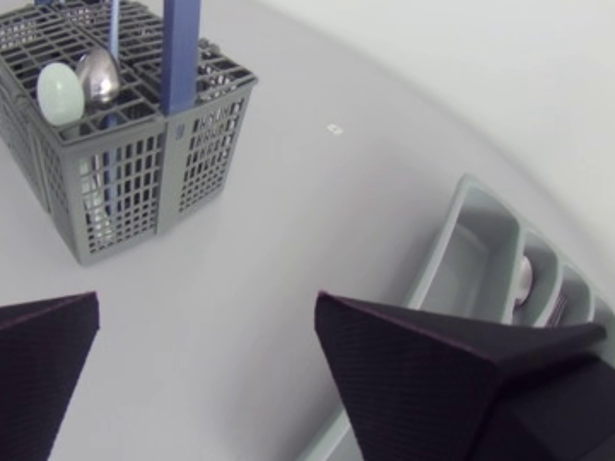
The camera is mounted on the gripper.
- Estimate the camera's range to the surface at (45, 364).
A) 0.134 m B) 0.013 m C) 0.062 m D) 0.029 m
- C
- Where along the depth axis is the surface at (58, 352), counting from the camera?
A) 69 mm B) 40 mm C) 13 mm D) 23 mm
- A
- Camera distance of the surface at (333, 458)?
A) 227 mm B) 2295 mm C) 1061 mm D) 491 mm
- A
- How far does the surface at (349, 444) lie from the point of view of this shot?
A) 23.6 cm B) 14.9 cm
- A
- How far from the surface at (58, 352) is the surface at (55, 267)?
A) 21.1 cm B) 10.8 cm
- A
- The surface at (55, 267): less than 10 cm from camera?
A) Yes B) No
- B
